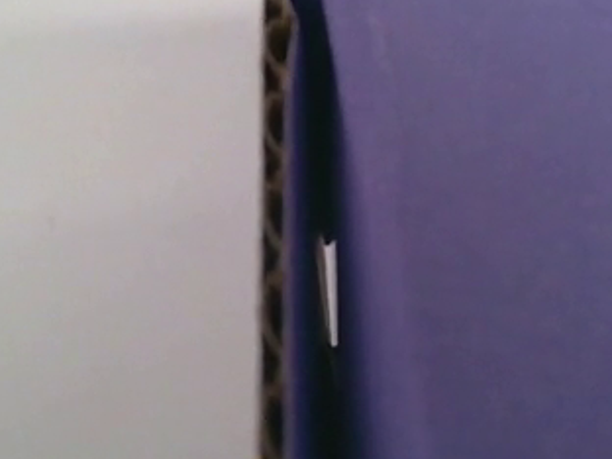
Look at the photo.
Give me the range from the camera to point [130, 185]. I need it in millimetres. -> 208 millimetres
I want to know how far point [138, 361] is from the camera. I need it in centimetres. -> 18.6 centimetres
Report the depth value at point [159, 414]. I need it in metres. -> 0.181 metres
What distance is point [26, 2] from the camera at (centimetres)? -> 23.3 centimetres
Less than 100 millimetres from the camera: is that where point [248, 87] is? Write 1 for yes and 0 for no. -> 0
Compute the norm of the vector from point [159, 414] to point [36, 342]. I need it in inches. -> 1.4 inches
